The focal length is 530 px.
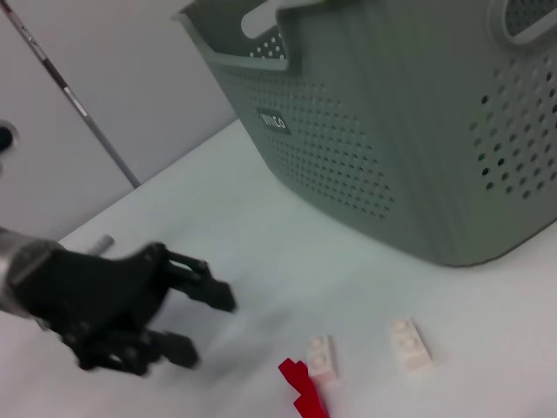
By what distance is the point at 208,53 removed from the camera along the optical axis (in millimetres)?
471

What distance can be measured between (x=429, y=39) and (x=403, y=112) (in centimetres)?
3.9

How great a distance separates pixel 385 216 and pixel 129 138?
531 millimetres

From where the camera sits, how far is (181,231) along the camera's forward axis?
597 mm

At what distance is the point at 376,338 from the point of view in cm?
33.5

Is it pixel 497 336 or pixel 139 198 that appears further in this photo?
pixel 139 198

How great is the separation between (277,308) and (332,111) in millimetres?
162

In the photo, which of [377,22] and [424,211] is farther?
[424,211]

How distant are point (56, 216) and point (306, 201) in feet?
1.453

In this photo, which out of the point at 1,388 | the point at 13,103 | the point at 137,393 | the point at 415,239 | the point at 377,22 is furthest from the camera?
the point at 13,103

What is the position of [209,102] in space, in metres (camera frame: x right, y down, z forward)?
(-0.116, -0.168, 0.816)

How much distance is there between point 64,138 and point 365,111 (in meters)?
0.578

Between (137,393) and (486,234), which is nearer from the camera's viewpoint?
(486,234)

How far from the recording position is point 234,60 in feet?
1.341

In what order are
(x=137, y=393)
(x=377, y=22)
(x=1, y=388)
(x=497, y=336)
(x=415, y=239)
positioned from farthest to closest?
(x=1, y=388) > (x=137, y=393) > (x=415, y=239) > (x=497, y=336) > (x=377, y=22)

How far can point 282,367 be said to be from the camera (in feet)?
1.102

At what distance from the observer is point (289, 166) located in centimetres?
47.3

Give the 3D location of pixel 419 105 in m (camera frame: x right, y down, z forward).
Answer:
(0.069, -0.054, 0.272)

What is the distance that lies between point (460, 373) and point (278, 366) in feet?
0.367

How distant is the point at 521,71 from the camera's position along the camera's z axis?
0.278 meters

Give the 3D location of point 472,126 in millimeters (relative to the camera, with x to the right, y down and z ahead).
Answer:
(100, -45, 283)

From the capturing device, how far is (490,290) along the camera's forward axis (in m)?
0.323

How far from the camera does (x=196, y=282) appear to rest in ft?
1.141
